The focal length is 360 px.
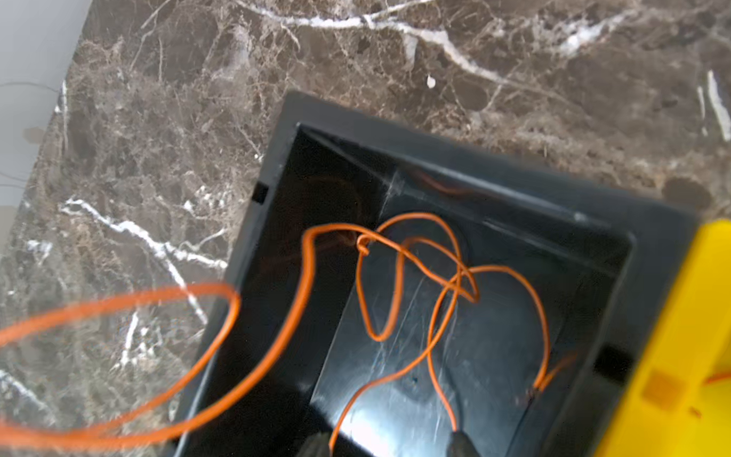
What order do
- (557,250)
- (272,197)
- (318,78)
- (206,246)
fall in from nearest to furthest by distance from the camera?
(272,197)
(557,250)
(318,78)
(206,246)

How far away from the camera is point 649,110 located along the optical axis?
0.14m

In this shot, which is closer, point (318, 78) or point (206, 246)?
point (318, 78)

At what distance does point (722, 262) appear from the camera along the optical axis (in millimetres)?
66

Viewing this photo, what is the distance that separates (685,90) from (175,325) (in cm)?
30.9

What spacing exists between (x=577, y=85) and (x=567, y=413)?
0.14 m

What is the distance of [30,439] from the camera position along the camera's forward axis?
32.8 cm

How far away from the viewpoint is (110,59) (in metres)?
0.34

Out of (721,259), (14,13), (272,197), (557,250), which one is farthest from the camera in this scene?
(14,13)

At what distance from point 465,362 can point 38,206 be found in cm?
42.6

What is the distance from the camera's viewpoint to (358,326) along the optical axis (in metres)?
0.19

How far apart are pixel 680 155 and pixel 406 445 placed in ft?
0.54

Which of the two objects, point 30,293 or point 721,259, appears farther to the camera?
point 30,293

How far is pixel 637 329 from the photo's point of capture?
7.2 cm

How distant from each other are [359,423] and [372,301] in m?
0.06

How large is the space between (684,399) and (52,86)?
56.8cm

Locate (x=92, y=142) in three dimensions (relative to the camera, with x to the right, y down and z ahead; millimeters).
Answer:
(-239, -70, 336)

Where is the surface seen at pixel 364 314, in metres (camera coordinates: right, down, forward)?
(0.000, 0.043, 0.185)

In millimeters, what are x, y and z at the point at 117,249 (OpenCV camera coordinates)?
(-197, 17, 299)

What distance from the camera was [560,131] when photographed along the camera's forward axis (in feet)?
0.51

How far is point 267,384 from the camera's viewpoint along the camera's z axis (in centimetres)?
15.7

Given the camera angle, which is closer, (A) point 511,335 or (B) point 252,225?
(B) point 252,225

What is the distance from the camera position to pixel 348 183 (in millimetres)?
156
